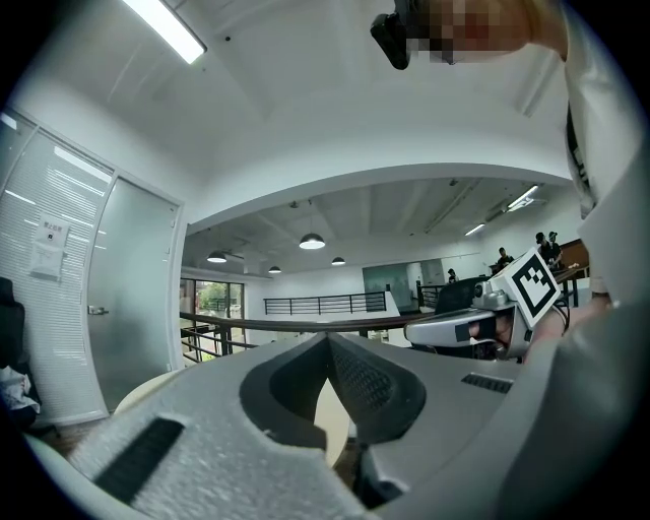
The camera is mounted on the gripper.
Point (195, 342) lies at roughly three hundred eighty-eight centimetres from the camera.
Point (294, 135) lies at roughly one hundred forty-seven centimetres from the camera.
Point (436, 264) lies at roughly six hundred thirty-two centimetres from the camera.
Point (449, 195) lies at roughly three hundred eighty-two centimetres from the camera.
